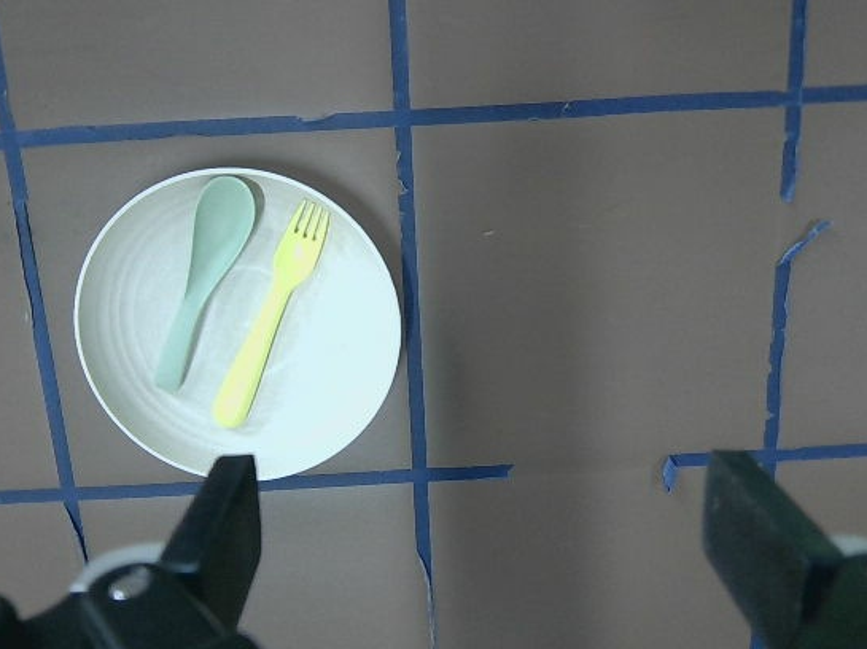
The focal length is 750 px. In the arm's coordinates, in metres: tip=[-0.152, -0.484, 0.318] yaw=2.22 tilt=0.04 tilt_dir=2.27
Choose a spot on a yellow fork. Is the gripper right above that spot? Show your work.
Yellow fork: at (303, 244)
Going straight down, the gripper lands at: (437, 249)
Gap right in the image ≈ -0.084 m
Gap up in the image ≈ 0.006 m
Image right, in the arm's axes = (cos(yaw), sin(yaw)) = (cos(2.22), sin(2.22)) = (-0.605, 0.797)
Image up, in the arm's axes = (-sin(yaw), cos(yaw)) = (-0.797, -0.605)
Move = gap right × image right + gap up × image up = -0.084 × (-0.605, 0.797) + 0.006 × (-0.797, -0.605) = (0.046, -0.071) m
Target = tip + move = (-0.152, -0.484) + (0.046, -0.071) = (-0.106, -0.555) m
Length of the move = √(0.046² + (-0.071)²) = 0.085 m
Lined up (within 0.02 m)? 0.085 ≥ 0.02, so no
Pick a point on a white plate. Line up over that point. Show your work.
White plate: at (330, 371)
Going straight down, the gripper lands at: (437, 249)
Gap right in the image ≈ -0.072 m
Gap up in the image ≈ -0.080 m
Image right, in the arm's axes = (cos(yaw), sin(yaw)) = (cos(2.22), sin(2.22)) = (-0.605, 0.797)
Image up, in the arm's axes = (-sin(yaw), cos(yaw)) = (-0.797, -0.605)
Move = gap right × image right + gap up × image up = -0.072 × (-0.605, 0.797) + (-0.080) × (-0.797, -0.605) = (0.107, -0.009) m
Target = tip + move = (-0.152, -0.484) + (0.107, -0.009) = (-0.045, -0.493) m
Length of the move = √(0.107² + (-0.009)²) = 0.107 m
Lined up before moving (within 0.02 m)? 0.107 ≥ 0.02, so no
